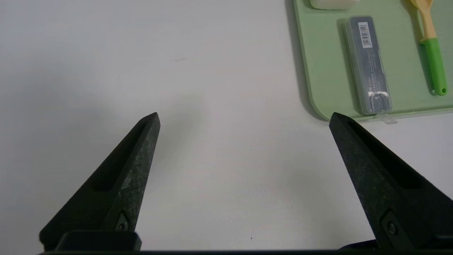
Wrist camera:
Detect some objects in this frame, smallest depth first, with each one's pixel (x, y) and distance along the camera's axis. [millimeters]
- gray plastic case: [373, 91]; 277 mm
- green tray: [331, 86]; 286 mm
- green handled spatula: [430, 40]; 300 mm

